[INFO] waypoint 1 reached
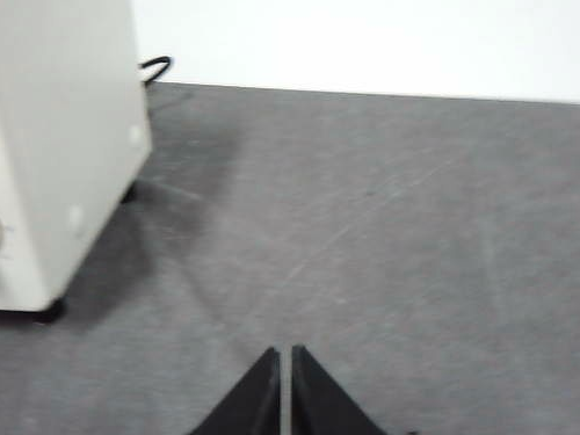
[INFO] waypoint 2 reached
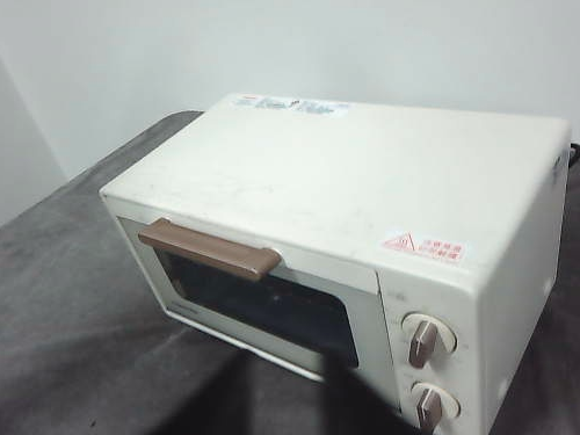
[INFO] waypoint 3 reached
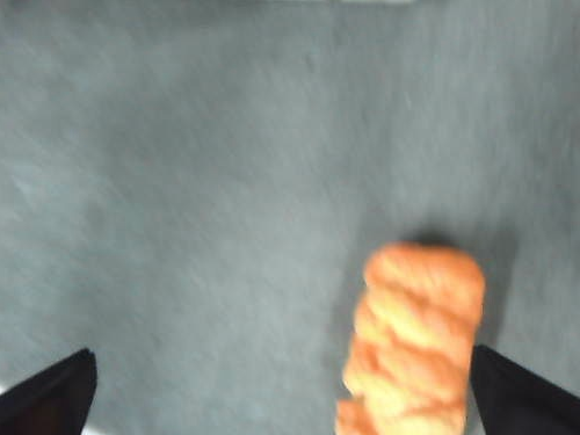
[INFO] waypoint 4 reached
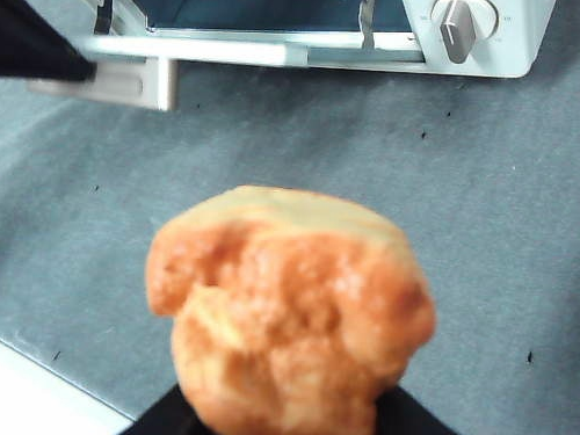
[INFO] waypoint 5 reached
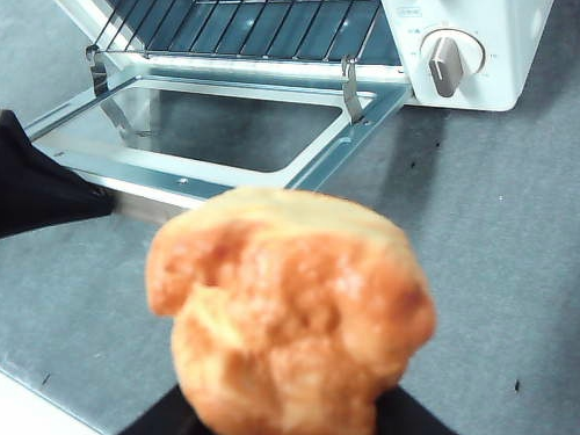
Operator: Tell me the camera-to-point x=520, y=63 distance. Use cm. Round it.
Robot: Its depth is about 31 centimetres.
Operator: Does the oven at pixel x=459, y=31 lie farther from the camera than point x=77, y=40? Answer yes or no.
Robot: No
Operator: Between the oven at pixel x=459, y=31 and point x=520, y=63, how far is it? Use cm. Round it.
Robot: Around 5 centimetres.
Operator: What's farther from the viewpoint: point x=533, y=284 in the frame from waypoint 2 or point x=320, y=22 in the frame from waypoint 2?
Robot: Point x=320, y=22 in the frame from waypoint 2 is deeper.
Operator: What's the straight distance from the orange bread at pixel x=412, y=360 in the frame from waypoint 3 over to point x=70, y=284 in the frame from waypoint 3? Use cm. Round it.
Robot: Straight line: 24 centimetres.
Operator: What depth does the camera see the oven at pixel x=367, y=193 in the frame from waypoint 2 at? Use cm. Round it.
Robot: That's 40 centimetres.
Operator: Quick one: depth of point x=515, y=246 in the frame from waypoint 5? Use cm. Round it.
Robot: Depth: 32 centimetres.
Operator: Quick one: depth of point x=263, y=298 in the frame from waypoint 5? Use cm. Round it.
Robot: Estimated at 8 centimetres.
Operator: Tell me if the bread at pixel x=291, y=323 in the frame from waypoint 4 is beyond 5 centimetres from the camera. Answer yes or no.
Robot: Yes
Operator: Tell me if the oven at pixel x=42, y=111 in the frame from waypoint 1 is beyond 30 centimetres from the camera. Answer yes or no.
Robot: No
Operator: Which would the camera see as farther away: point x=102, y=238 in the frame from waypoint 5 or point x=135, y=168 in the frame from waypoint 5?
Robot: Point x=102, y=238 in the frame from waypoint 5 is further.
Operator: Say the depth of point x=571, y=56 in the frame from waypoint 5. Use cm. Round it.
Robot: About 37 centimetres from the camera.
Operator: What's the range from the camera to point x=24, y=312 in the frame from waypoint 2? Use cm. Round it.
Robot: 69 centimetres.
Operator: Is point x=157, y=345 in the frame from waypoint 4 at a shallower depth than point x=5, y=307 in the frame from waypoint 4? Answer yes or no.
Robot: Yes
